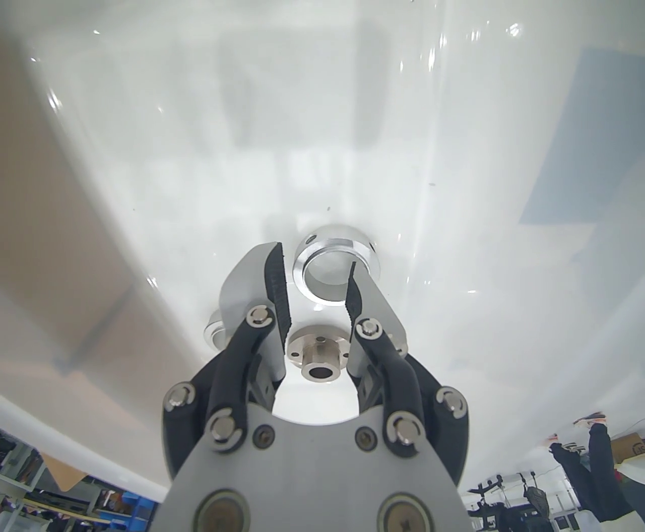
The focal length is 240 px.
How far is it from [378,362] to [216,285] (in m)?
0.12

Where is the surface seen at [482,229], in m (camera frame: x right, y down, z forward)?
(0.095, -0.023, 0.132)

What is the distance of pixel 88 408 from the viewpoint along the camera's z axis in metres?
0.12

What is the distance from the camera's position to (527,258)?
0.472ft

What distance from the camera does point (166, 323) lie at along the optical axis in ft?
0.60

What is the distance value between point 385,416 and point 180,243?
13.9 cm

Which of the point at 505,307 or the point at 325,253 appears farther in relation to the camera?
the point at 505,307

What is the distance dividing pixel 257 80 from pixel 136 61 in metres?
0.05

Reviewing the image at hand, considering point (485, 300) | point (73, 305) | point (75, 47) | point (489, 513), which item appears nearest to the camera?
point (75, 47)

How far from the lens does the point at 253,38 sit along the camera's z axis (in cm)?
8.6

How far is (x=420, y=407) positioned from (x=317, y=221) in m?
0.10

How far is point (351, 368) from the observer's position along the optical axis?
0.09 m

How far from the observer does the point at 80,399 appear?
0.11m

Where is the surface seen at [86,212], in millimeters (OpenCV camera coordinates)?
(-121, -30, 121)

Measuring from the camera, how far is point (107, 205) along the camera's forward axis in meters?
0.13

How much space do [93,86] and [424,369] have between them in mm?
176

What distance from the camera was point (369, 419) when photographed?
63 mm

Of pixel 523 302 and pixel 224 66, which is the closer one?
pixel 224 66

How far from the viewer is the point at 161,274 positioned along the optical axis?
157 mm

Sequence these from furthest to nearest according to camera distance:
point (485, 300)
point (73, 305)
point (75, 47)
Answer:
point (485, 300) → point (73, 305) → point (75, 47)

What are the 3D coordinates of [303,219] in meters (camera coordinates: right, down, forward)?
(-0.006, -0.027, 0.132)
